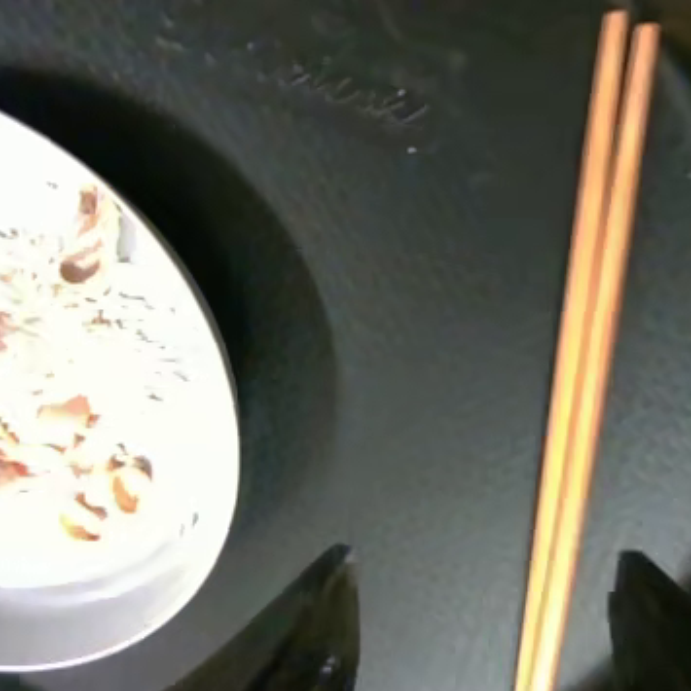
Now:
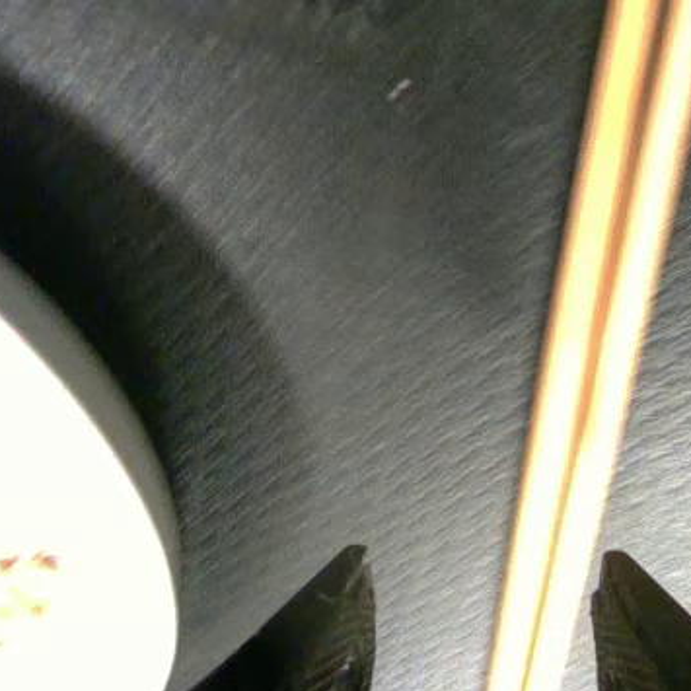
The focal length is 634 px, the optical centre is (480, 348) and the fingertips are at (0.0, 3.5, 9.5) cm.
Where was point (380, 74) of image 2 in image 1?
[400, 143]
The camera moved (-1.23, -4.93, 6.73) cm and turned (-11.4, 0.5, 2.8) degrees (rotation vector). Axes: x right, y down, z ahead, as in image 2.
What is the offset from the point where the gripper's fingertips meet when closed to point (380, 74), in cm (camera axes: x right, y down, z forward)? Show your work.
In image 1: (400, 143)
Lens distortion: small
With the camera's turn undone = (400, 143) rotated by (11.4, -0.5, -2.8) degrees = (373, -3)
Shift in y = -3 - 74 = -77 px
Pixels from centre = -3 - 348 = -351 px
Depth = (focal length * move down - pixels from centre * move ahead) / shift = (634 * (-4.93) - (-351) * 6.73) / (-77) = (-3125.62 - (-2362.23)) / (-77) = -763.39 / (-77) = 9.9 cm
Right of the camera = (x - centre x) * depth / focal length = (380 - 480) * 9.9 / 634 = -1.6 cm
Down from the camera = (y - centre y) * depth / focal length = (74 - 348) * 9.9 / 634 = -4.3 cm
From the fingertips = (right, down, depth) - fingertips = (-1.6, -4.3, 9.9) - (0.0, 3.5, 9.5) = (-1.6, -7.8, 0.4) cm
If I closed now, would that point be between the fingertips? no
